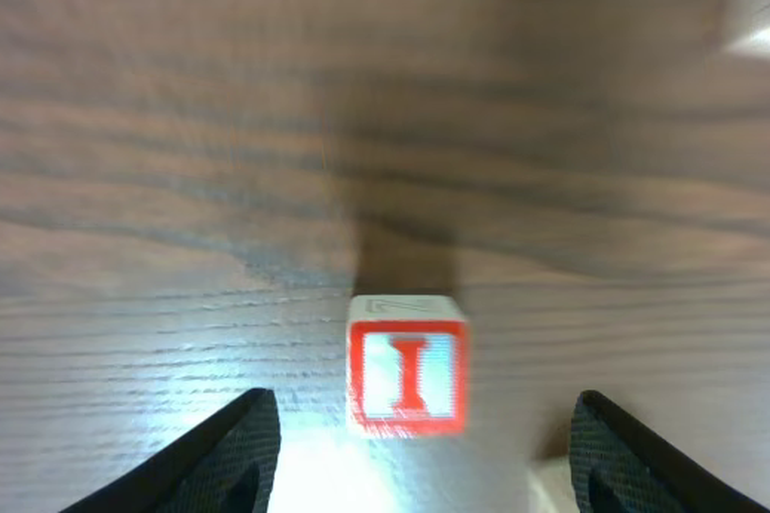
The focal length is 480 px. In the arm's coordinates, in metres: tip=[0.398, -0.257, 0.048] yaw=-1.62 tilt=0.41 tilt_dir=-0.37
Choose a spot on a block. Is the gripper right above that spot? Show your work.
Block: at (408, 332)
Going straight down, the gripper lands at: (402, 373)
Error right in the picture ~ 0.001 m
Error up in the picture ~ 0.011 m
Picture right, in the arm's axes = (cos(yaw), sin(yaw)) = (cos(-1.62), sin(-1.62)) = (-0.049, -0.999)
Picture up, in the arm's axes = (-sin(yaw), cos(yaw)) = (0.999, -0.049)
Move = error right * picture right + error up * picture up = 0.001 * (-0.049, -0.999) + 0.011 * (0.999, -0.049) = (0.011, -0.002) m
Target = tip + move = (0.398, -0.257) + (0.011, -0.002) = (0.409, -0.259) m
Length of the move = sqrt(0.011**2 + (-0.002)**2) = 0.011 m
Lined up (within 0.02 m)? 0.011 < 0.02, so yes
